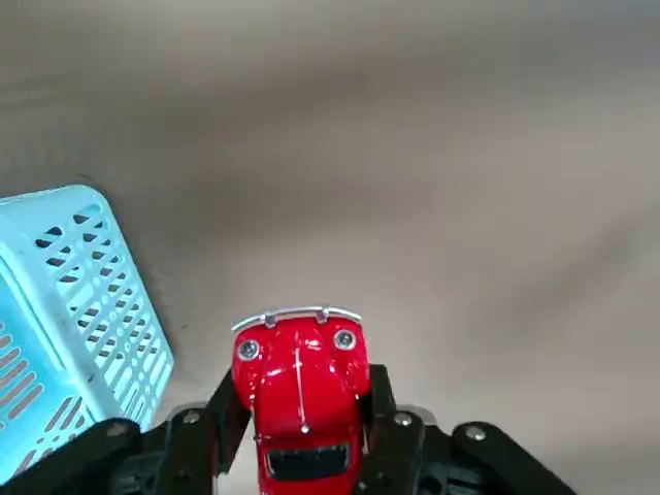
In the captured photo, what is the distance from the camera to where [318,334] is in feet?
0.416

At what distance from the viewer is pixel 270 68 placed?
374 millimetres

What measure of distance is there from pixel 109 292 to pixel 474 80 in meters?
0.401

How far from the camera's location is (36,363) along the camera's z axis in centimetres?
48.8

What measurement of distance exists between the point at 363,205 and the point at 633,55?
28.7 cm

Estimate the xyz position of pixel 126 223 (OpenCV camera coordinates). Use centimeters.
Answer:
(-22.3, -3.3, 43.3)

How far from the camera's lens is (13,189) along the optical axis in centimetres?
41.6

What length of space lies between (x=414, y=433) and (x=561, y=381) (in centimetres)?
52.3

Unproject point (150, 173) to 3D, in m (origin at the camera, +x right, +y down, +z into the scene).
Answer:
(-0.188, -0.082, 0.413)

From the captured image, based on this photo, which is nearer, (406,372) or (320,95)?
(320,95)

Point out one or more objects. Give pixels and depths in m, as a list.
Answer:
- red toy car [301,387]: 0.122 m

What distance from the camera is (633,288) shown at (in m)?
0.468

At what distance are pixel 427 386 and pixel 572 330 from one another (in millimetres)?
193

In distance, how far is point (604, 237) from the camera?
1.450ft

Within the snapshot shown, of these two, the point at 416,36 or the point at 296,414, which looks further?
the point at 416,36

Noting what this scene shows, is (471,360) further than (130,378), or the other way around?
(471,360)

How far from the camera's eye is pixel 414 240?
0.444 meters

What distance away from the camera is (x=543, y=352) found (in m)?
0.505
